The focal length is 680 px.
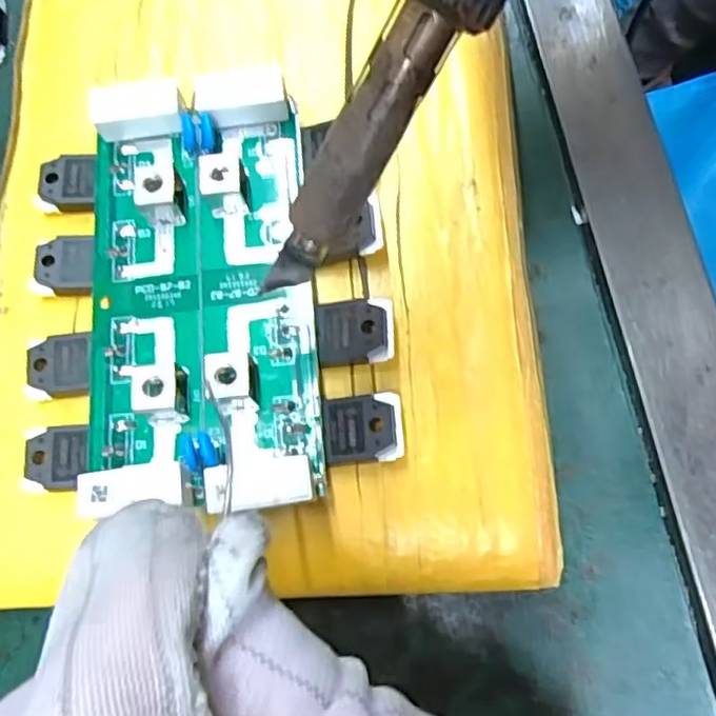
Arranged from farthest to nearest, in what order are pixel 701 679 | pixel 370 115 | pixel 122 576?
pixel 701 679, pixel 370 115, pixel 122 576

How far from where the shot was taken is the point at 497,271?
0.17 metres

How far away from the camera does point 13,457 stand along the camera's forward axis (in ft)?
0.52

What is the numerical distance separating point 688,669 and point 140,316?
0.15 metres

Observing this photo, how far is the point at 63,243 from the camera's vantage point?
0.17 meters

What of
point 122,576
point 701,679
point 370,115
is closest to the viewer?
point 122,576

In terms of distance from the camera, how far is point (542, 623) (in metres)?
0.16

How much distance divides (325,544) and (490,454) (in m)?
0.04

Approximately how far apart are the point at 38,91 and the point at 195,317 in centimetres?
9.1

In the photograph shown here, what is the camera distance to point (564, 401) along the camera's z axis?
0.564 feet

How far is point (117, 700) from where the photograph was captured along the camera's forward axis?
0.240 feet

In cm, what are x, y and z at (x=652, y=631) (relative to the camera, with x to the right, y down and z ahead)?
(6.7, 6.2, 15.3)

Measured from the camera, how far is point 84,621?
0.274ft

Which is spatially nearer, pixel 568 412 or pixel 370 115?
pixel 370 115

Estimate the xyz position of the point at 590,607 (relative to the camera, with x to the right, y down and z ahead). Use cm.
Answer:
(5.4, 5.8, 15.7)

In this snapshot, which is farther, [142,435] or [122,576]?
[142,435]

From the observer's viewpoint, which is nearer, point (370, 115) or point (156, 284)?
point (370, 115)

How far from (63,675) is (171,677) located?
0.01 metres

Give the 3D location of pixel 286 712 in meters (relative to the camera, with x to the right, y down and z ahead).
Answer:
(-0.009, 0.046, 0.087)

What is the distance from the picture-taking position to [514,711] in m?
0.15

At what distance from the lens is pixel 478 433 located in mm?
158

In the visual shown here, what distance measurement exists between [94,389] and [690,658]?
149mm

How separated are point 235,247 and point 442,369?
5.9 centimetres
